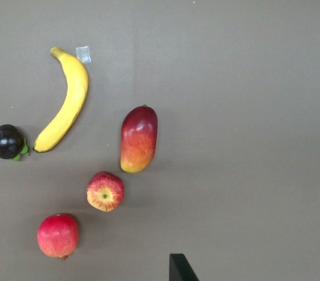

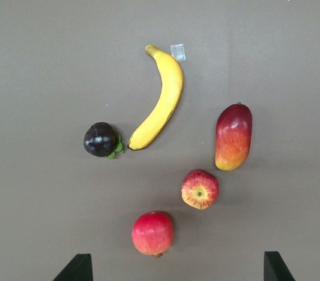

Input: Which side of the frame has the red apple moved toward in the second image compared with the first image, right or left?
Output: right
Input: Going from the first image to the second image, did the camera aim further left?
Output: yes
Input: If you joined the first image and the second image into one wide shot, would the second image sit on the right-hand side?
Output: no
